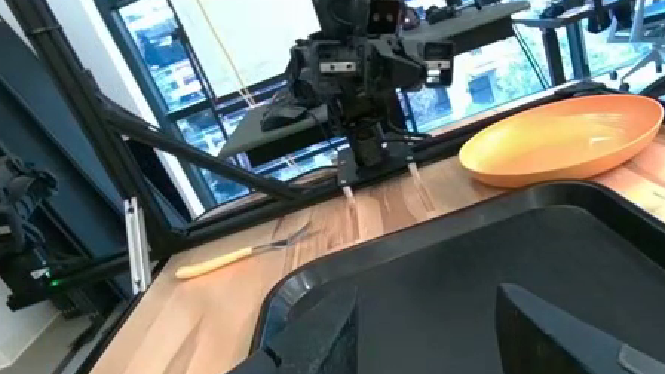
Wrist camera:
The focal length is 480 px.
Depth-wise, along the approach, the tray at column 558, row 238 lies in front of the fingers by 12.6 in.
To line the gripper up with the tray, it needs to move 5.9 in right.
